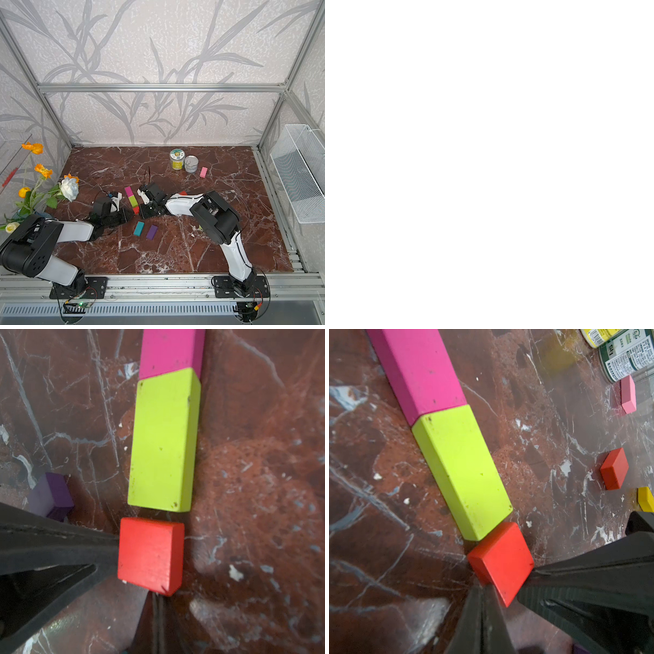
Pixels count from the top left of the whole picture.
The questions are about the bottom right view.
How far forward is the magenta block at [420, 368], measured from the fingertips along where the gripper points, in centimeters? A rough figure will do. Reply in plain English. To be level with the magenta block at [420, 368], the gripper must still advance 3cm.
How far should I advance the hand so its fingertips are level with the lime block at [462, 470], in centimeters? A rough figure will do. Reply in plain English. The axial distance from the jaws to the lime block at [462, 470] is 2cm.
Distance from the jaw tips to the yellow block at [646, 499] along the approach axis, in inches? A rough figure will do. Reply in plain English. For the fingertips to be even with the yellow block at [646, 499], the arm must advance 8in.
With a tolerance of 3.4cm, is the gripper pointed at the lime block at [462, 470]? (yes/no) no
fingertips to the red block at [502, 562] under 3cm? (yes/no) yes
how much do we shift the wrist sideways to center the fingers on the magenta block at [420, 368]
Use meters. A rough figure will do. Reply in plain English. Compared with the fingertips, the magenta block at [420, 368] sits off to the side by 0.03m to the left.
